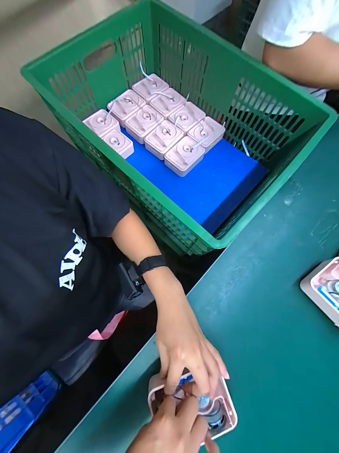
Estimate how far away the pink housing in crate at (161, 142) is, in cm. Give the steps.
Edges: (174, 125), (150, 152)
Physical size ≈ 13.3 cm
Apparent size = √((174 − 150)² + (152 − 125)²) = 36 px
Focal length ≈ 180 px
Depth = focal length × physical size ÷ apparent size = 180 × 13.3 ÷ 36 = 66.5 cm
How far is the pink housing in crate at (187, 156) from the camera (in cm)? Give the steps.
Edges: (171, 169), (197, 143)
Physical size ≈ 13.2 cm
Apparent size = √((197 − 171)² + (169 − 143)²) = 37 px
Depth = focal length × physical size ÷ apparent size = 180 × 13.2 ÷ 37 = 64.2 cm
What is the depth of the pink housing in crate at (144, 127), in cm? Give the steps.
Edges: (153, 108), (130, 136)
Physical size ≈ 13.3 cm
Apparent size = √((153 − 130)² + (136 − 108)²) = 36 px
Depth = focal length × physical size ÷ apparent size = 180 × 13.3 ÷ 36 = 66.5 cm
